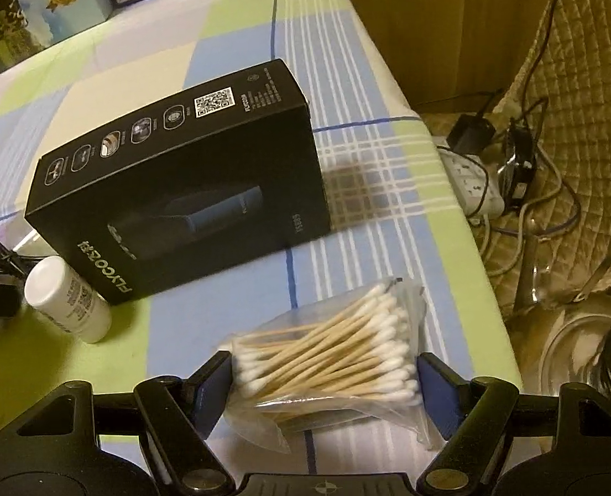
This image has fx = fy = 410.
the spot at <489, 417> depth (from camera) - 2.9 inches
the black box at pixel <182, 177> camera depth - 6.2 inches
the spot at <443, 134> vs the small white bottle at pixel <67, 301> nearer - the small white bottle at pixel <67, 301>
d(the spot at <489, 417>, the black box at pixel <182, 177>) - 5.3 inches
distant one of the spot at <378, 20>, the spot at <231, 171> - the spot at <378, 20>
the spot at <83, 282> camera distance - 7.1 inches
